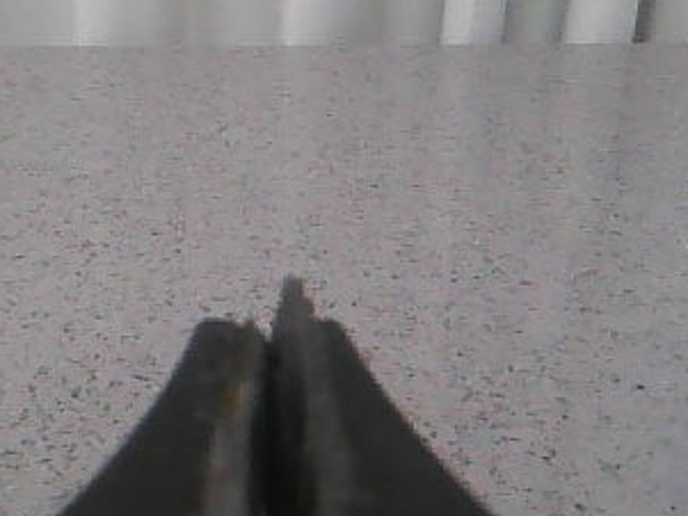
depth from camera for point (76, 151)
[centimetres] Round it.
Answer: Its depth is about 55 cm.
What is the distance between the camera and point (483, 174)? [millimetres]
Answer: Maybe 556 mm.
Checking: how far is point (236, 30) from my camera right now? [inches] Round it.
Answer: Point (236, 30) sits about 28 in away.
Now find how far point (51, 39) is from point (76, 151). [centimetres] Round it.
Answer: Around 17 cm, point to point.
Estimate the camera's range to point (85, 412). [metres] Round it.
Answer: Point (85, 412) sits about 0.38 m away.
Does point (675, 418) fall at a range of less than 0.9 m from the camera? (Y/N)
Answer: Y.
